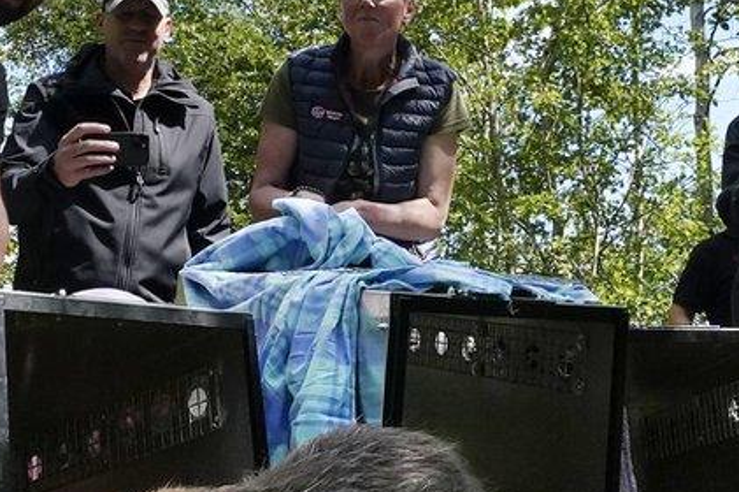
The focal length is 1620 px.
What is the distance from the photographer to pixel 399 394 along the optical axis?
424cm

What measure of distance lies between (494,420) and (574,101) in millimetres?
10538

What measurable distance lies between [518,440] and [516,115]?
34.4 feet

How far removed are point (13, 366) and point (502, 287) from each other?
1.28 meters

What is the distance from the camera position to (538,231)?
15.1m

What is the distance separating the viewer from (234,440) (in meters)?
4.46

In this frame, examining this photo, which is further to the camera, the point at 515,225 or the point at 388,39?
the point at 515,225

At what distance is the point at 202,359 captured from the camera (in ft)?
14.5

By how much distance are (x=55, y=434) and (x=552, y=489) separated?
1.36 m

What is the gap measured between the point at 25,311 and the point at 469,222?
11.4m

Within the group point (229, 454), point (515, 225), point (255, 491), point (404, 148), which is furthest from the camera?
point (515, 225)

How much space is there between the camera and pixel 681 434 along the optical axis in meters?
5.46

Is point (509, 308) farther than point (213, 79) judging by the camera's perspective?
No

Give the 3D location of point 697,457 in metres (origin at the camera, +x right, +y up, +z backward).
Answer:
(1.12, -0.72, -5.43)

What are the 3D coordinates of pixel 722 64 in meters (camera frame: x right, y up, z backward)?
(3.39, 1.75, -15.48)

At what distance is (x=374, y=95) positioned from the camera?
5.33 metres

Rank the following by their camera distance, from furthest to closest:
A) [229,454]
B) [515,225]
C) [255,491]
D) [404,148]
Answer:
[515,225]
[404,148]
[229,454]
[255,491]

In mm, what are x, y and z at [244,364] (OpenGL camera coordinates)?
(-331, -317, -4375)

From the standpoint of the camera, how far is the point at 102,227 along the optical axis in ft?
16.8

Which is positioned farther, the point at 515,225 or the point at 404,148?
the point at 515,225

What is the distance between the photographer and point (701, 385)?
533cm

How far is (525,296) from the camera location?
4525 millimetres

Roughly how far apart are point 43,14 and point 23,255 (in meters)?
16.6
